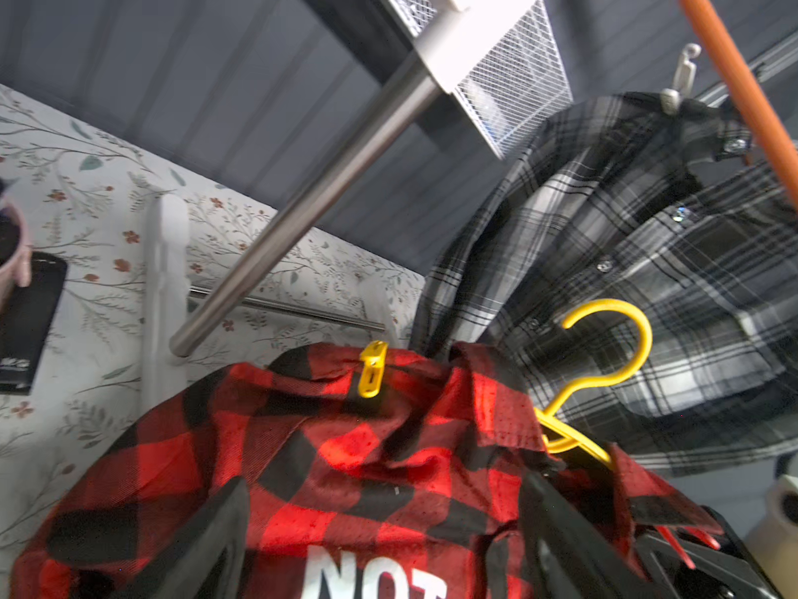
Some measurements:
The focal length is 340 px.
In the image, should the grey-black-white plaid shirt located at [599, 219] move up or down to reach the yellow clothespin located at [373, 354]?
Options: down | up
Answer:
down
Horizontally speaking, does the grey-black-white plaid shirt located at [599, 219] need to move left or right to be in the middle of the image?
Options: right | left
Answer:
left
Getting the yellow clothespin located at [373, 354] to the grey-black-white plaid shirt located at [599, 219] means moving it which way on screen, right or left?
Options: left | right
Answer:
right
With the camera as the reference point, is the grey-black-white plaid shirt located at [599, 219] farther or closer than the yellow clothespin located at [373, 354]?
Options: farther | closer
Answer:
farther
